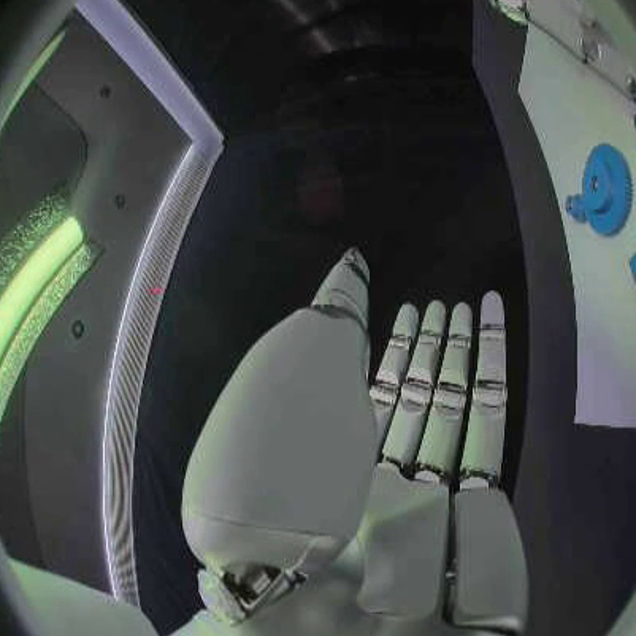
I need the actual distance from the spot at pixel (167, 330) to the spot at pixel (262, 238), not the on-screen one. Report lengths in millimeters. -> 760
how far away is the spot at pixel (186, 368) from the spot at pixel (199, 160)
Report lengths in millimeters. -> 1158
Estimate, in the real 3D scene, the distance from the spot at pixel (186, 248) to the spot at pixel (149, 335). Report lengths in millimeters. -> 516
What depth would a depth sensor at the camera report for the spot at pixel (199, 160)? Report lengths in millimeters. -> 1272
